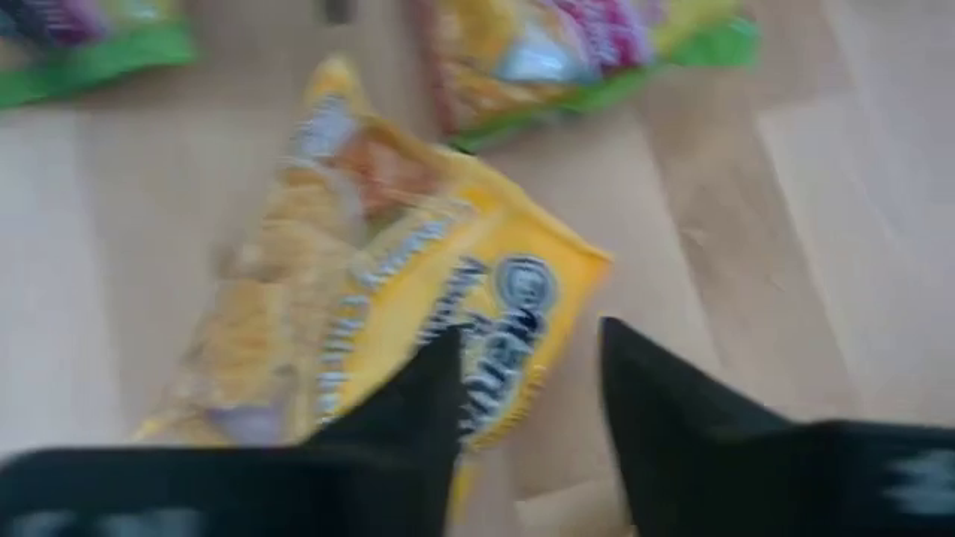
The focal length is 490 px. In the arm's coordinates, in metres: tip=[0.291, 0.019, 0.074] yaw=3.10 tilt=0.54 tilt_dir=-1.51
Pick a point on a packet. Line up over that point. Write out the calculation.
Packet: pixel (87, 42)
Where the gripper would land: (518, 353)
Gap right in the image ≈ -0.160 m
Gap up in the image ≈ 0.113 m
Image right, in the arm's axes = (cos(yaw), sin(yaw)) = (cos(3.10), sin(3.10)) = (-0.999, 0.042)
Image up, in the arm's axes = (-sin(yaw), cos(yaw)) = (-0.042, -0.999)
Move = gap right * image right + gap up * image up = -0.160 * (-0.999, 0.042) + 0.113 * (-0.042, -0.999) = (0.155, -0.120) m
New position = tip + move = (0.291, 0.019) + (0.155, -0.120) = (0.446, -0.101) m
Length of the move = sqrt(0.155^2 + (-0.120)^2) = 0.196 m
Lined up to begin with (within 0.02 m)? 0.196 >= 0.02, so no
